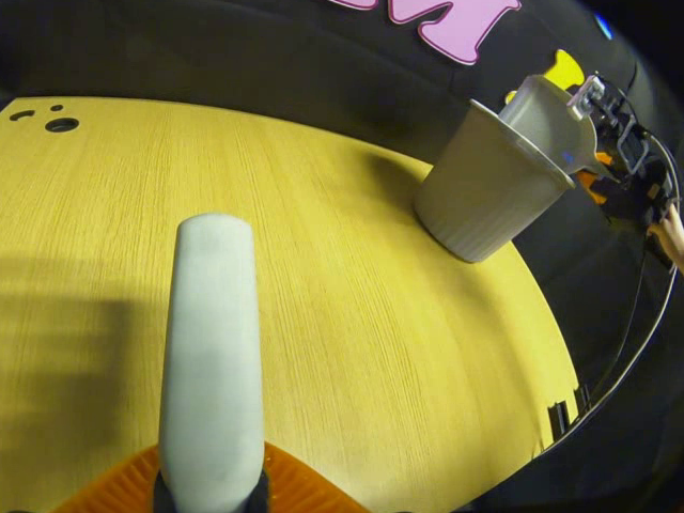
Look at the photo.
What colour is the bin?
The bin is grey.
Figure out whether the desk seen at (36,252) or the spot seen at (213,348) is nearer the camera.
spot seen at (213,348)
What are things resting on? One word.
Table
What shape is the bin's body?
A tapered, open-topped container
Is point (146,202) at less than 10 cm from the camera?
no
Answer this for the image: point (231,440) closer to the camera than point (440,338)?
yes
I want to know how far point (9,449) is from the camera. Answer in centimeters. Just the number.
11.2
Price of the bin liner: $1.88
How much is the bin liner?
The bin liner costs $1.88.
